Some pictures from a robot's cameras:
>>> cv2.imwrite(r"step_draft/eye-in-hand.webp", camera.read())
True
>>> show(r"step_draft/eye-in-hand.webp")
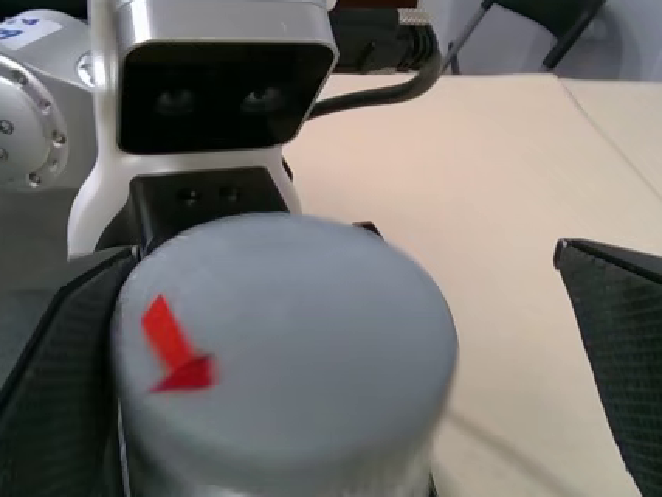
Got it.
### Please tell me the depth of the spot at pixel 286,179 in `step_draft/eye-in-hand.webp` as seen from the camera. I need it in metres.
0.153 m from the camera.

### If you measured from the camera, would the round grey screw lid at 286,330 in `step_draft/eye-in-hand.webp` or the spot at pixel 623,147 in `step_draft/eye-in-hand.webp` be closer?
The round grey screw lid at 286,330 in `step_draft/eye-in-hand.webp`.

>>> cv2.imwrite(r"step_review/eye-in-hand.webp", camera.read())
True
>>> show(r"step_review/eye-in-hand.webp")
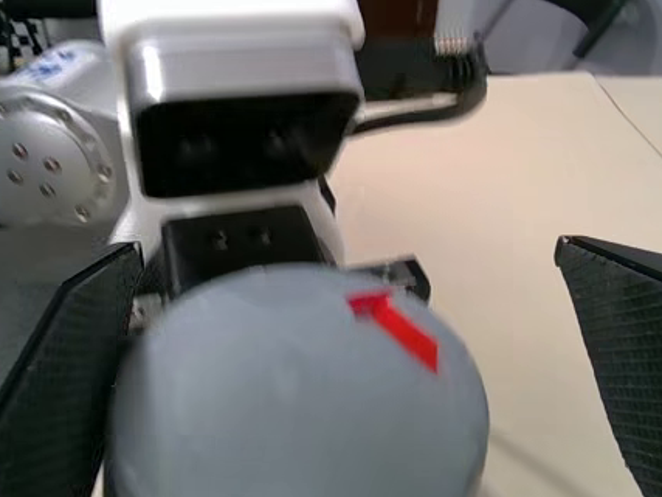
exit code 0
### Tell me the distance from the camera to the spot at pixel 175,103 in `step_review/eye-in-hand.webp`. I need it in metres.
Its depth is about 0.097 m.

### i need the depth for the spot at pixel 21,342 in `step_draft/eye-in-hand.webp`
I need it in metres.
About 0.065 m.

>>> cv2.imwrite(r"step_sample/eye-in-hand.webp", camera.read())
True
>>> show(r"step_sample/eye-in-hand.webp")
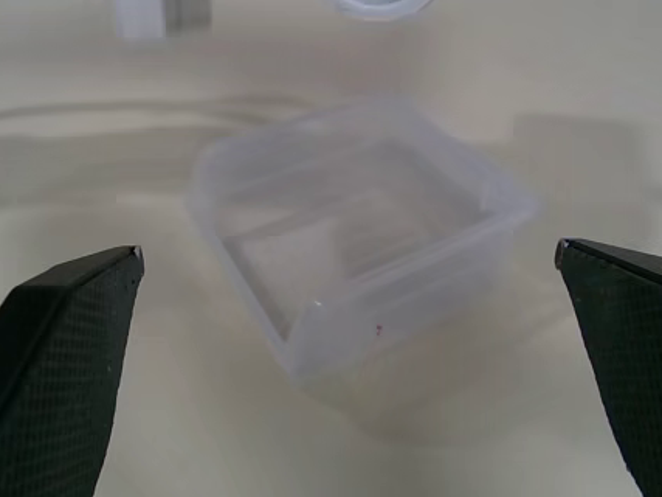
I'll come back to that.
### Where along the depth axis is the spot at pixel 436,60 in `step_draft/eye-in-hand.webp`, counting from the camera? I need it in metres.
It's 0.148 m away.

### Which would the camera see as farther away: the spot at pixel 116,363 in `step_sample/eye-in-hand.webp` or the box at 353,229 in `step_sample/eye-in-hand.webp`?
The box at 353,229 in `step_sample/eye-in-hand.webp`, by depth.

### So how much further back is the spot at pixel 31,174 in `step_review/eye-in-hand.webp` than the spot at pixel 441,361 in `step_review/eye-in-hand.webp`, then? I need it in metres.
The spot at pixel 31,174 in `step_review/eye-in-hand.webp` is farther by 0.129 m.

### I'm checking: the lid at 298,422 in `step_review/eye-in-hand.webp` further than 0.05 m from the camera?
yes

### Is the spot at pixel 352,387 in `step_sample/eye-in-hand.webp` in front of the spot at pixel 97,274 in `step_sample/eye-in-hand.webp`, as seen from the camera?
no

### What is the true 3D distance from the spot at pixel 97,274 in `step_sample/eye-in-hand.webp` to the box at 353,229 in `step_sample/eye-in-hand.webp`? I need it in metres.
My estimate is 0.199 m.

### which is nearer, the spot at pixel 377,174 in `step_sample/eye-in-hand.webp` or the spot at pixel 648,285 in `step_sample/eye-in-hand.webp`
The spot at pixel 648,285 in `step_sample/eye-in-hand.webp` is the nearer one.

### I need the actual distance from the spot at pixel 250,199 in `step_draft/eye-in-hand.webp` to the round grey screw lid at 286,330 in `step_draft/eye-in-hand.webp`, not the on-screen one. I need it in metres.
Roughly 0.067 m in a straight line.

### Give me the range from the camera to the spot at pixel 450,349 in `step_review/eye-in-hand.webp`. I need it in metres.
0.083 m or so.

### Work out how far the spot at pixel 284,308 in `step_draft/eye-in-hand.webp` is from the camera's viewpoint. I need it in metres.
The spot at pixel 284,308 in `step_draft/eye-in-hand.webp` sits about 0.082 m away.

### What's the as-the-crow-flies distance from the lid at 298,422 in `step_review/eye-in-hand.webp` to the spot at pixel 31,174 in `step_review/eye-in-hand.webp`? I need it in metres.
I'd say 0.177 m.

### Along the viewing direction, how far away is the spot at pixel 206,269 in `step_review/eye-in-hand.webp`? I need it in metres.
Around 0.129 m.

